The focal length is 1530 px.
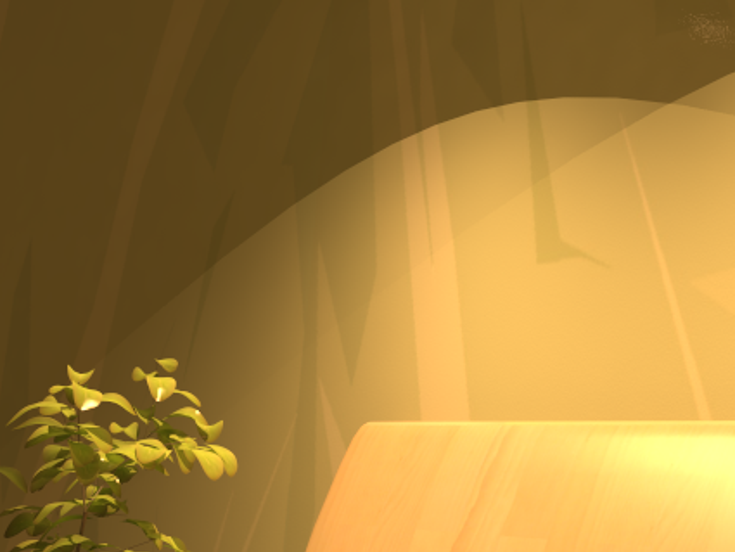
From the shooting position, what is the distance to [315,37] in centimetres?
263

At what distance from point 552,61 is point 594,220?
0.85ft

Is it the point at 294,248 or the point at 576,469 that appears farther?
the point at 294,248

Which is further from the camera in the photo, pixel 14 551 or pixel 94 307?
pixel 94 307

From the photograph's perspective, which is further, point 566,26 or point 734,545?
point 566,26

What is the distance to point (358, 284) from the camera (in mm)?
2436

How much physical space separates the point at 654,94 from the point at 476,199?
33 centimetres

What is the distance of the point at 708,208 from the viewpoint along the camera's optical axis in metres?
1.97

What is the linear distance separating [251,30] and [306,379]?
2.27ft

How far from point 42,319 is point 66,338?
115 mm

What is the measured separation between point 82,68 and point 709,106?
163cm

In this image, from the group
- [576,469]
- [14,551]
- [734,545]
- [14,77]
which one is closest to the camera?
[734,545]

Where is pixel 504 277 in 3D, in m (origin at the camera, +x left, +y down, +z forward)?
(-0.19, 0.00, 2.21)

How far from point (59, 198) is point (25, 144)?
23 cm

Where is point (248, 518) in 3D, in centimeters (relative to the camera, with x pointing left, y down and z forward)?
(20, 40, 254)

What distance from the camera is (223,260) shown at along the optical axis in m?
2.71

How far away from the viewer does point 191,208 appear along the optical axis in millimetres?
2820

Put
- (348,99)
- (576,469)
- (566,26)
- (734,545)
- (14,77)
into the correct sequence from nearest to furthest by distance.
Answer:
(734,545) → (576,469) → (566,26) → (348,99) → (14,77)

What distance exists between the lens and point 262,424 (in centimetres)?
255

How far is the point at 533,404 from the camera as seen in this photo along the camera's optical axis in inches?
83.7

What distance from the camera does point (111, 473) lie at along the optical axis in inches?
82.3

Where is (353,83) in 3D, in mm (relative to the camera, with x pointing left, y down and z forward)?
(23, -318, 2535)

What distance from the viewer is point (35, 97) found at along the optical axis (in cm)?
335
